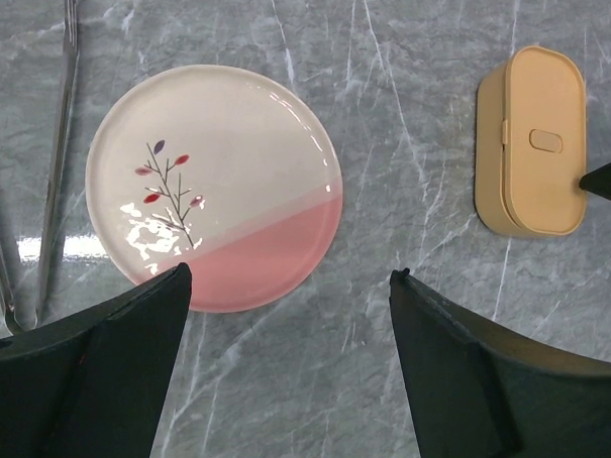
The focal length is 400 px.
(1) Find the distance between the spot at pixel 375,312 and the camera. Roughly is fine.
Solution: That's 37 centimeters.
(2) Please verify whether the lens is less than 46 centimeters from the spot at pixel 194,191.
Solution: yes
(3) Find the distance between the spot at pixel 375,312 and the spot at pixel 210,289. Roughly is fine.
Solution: Best guess: 15 centimeters.
